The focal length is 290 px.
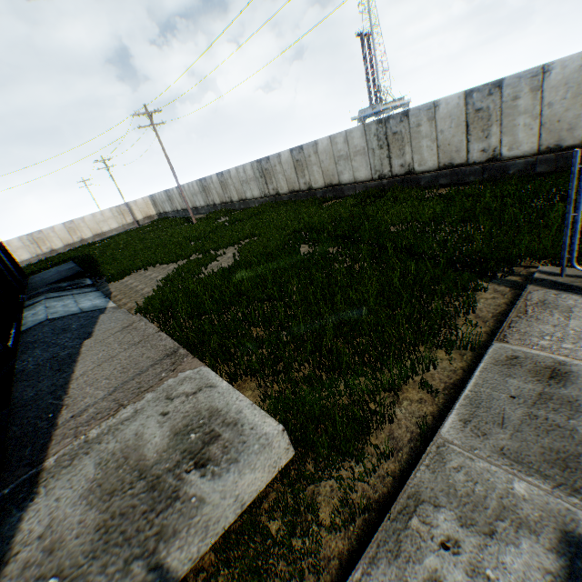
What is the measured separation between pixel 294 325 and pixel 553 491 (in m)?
4.66

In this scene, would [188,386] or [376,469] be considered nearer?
[376,469]

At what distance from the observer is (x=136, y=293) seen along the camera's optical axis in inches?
514

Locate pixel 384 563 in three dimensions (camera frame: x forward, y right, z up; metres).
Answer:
(2.60, 0.83, -2.43)

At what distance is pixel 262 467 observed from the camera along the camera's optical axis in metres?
3.44

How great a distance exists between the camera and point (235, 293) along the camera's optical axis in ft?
28.7

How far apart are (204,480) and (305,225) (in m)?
12.3

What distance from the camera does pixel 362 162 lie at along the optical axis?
54.4 ft

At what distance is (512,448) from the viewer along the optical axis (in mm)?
3121

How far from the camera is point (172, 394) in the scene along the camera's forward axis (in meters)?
4.79

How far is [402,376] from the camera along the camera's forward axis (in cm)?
439

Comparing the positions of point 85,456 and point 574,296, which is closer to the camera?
point 85,456

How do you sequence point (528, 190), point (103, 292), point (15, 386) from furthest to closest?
1. point (103, 292)
2. point (528, 190)
3. point (15, 386)

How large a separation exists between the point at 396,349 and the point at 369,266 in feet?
11.6

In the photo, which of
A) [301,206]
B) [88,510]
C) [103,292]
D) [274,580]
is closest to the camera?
[274,580]

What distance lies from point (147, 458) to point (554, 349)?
5.69 meters

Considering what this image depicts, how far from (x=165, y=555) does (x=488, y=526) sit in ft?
9.88

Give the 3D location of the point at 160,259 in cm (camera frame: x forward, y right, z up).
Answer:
(1675, -751, 181)

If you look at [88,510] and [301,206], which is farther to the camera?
[301,206]

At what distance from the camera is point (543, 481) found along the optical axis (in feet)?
9.18

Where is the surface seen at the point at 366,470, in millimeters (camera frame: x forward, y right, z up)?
(3520, 918, -2172)

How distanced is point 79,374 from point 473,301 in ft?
26.9

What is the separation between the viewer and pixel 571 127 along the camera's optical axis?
33.6ft
